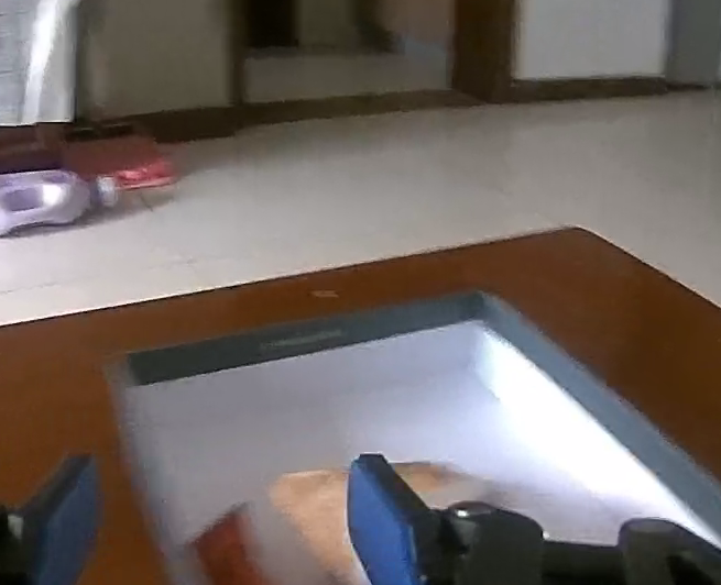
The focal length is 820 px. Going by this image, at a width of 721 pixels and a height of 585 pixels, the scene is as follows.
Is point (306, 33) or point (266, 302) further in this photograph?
point (306, 33)

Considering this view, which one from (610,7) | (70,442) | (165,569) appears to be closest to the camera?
(165,569)

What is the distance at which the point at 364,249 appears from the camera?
1.515 meters

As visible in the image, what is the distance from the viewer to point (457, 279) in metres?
0.451

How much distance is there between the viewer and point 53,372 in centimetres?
34.3

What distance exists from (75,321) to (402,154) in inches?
66.36

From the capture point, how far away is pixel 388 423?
319 millimetres

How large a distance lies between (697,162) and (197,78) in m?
1.395

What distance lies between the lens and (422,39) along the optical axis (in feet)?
9.639

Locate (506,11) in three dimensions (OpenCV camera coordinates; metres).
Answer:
(0.471, -0.845, 2.362)

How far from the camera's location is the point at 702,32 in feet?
9.197

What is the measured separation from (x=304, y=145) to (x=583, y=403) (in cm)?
178.7

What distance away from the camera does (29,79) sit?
147.3 cm

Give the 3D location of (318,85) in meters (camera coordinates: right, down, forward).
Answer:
(-0.125, -0.672, 2.590)

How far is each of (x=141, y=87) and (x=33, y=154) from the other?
47.9cm

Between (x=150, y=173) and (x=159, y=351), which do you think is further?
(x=150, y=173)

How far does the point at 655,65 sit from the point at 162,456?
2.868m

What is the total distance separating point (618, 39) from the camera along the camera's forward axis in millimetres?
2618

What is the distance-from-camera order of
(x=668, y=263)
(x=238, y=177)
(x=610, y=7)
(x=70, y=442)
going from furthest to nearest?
(x=610, y=7), (x=238, y=177), (x=668, y=263), (x=70, y=442)

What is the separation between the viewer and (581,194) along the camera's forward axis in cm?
184.9

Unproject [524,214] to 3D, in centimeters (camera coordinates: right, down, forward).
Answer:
(35.3, -16.2, 171.1)

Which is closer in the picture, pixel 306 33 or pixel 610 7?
pixel 610 7

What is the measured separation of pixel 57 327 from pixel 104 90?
1693 mm
